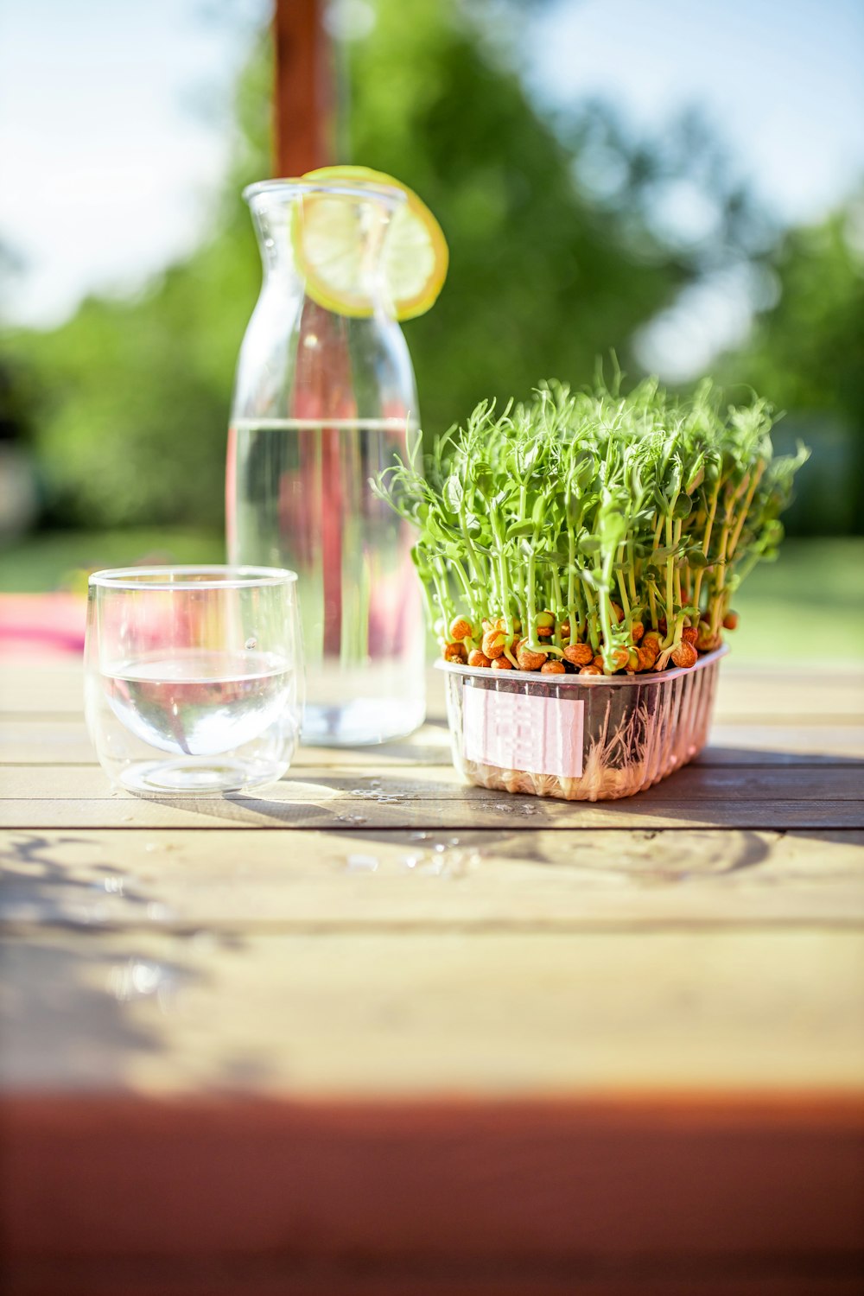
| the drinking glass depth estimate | 66.8 cm |
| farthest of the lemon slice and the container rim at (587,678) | the lemon slice |
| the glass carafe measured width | 8.6 cm |
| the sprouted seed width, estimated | 15.3 cm |
